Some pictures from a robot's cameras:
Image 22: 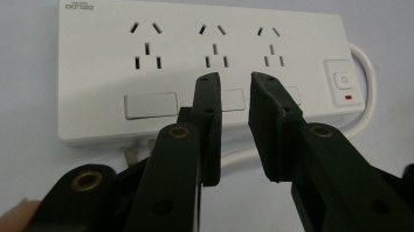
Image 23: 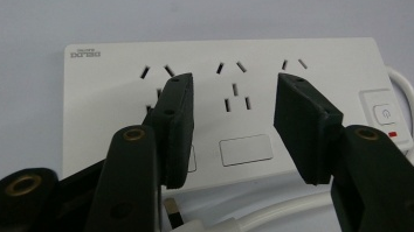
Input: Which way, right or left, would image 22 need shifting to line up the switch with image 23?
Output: right
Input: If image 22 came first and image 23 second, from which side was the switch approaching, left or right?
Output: left
